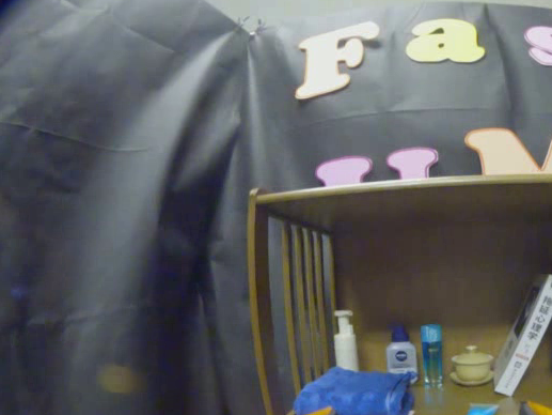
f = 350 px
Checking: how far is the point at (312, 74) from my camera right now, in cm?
103.1 centimeters

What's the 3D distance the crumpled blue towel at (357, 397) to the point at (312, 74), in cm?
99.2 centimeters

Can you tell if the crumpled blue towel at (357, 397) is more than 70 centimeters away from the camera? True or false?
false

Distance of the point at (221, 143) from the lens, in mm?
977 millimeters

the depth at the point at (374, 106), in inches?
35.5 inches

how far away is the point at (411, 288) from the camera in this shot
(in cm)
67.6 centimeters

